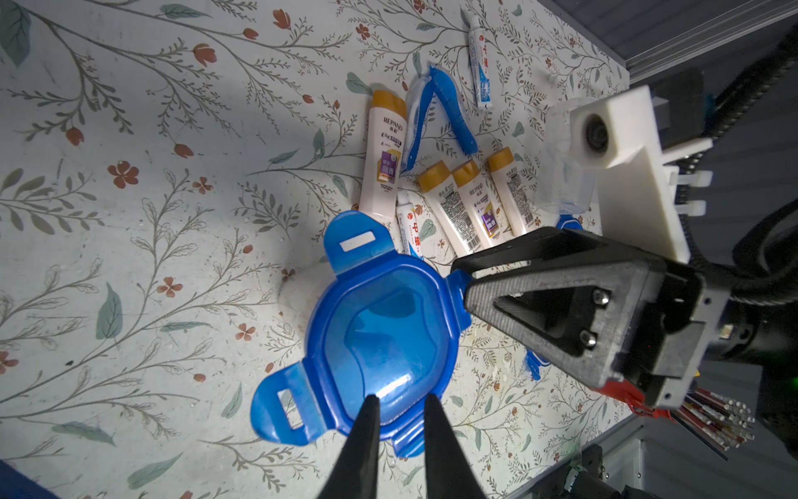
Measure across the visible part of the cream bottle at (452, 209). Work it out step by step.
Physical size ~ 3.5 cm
Endpoints: (436, 217), (463, 204)
Apparent size = sqrt((463 - 436)**2 + (217 - 204)**2) = 30 px
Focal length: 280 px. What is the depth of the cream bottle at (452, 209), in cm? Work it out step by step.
Distance from the camera = focal length * physical size / apparent size = 280 * 3.5 / 30 = 32.7 cm
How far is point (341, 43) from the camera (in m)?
0.275
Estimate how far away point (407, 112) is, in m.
0.305
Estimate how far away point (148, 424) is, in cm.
19.9
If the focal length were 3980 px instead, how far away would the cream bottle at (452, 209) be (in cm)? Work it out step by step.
Distance from the camera = focal length * physical size / apparent size = 3980 * 3.5 / 30 = 464.3 cm
